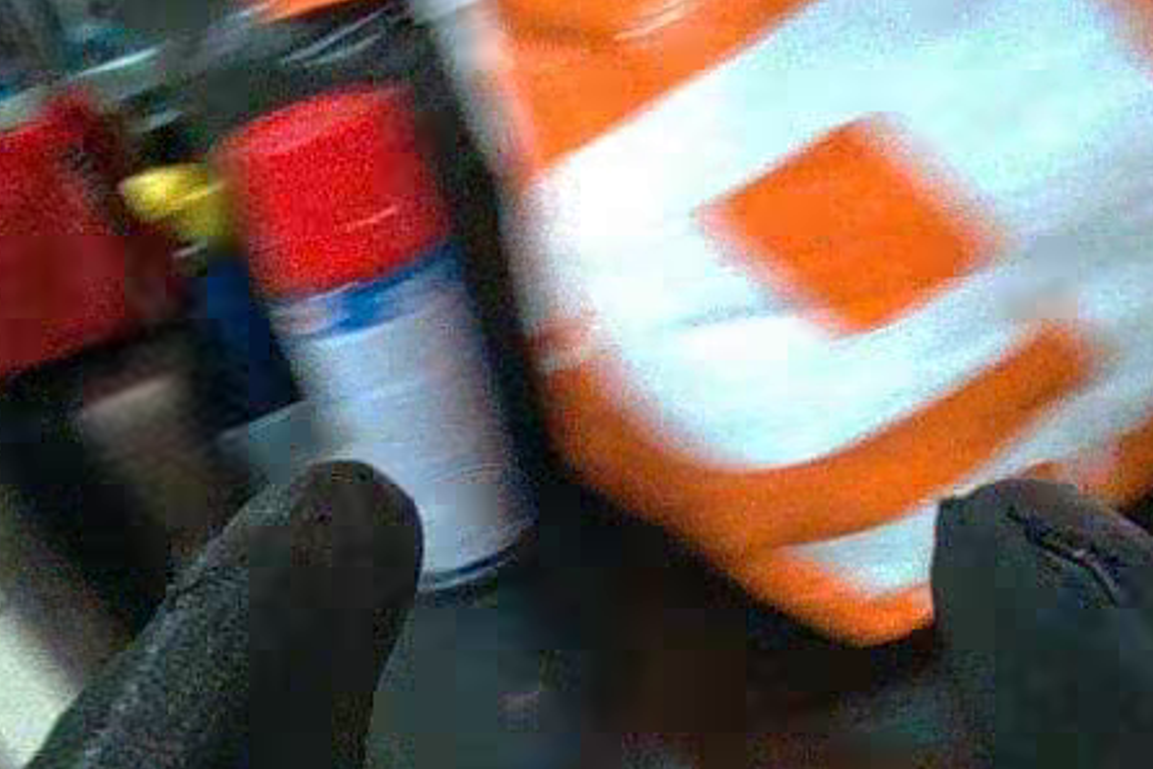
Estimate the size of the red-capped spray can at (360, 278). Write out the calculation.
Physical size ≈ 19.8 cm
Opposite edges: (309, 99), (449, 587)
Apparent size = √((449 − 309)² + (587 − 99)²) = 508 px
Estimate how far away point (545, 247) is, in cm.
29.6
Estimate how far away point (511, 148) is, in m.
0.28
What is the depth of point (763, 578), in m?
0.34
